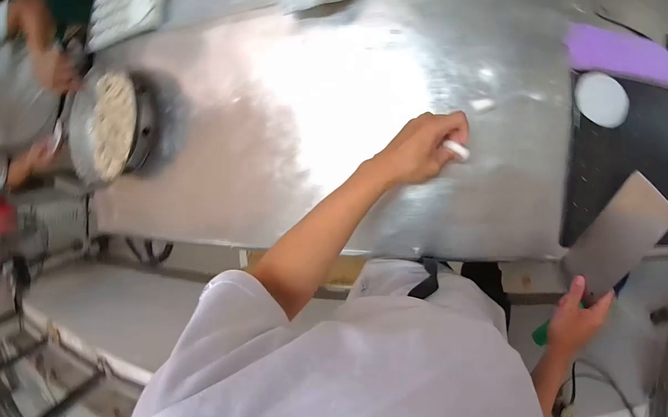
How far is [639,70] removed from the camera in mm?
378

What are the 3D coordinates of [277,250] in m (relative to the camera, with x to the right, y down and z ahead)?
(-0.067, 0.049, 0.402)

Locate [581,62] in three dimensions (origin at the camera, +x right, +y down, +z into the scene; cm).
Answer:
(40.4, -24.9, 42.1)

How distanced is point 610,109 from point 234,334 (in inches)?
23.81

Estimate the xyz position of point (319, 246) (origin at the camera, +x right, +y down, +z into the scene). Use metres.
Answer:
(-0.017, 0.045, 0.402)

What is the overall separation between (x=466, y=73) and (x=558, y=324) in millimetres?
419

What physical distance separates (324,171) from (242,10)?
1.168 ft

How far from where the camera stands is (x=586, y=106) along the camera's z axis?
42.2 centimetres

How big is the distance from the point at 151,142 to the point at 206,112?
0.577 feet

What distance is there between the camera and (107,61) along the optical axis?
676 millimetres

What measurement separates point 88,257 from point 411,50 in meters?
2.109

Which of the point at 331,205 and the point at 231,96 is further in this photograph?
the point at 231,96

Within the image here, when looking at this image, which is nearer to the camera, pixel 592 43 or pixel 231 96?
pixel 592 43

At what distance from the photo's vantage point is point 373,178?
42.9 cm

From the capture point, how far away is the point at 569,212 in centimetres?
47.7

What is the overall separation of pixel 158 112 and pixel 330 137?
412mm

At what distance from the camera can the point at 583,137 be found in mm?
435

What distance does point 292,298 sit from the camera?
404 mm

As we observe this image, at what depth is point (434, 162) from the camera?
0.434 metres

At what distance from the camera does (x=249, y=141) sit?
0.627 meters
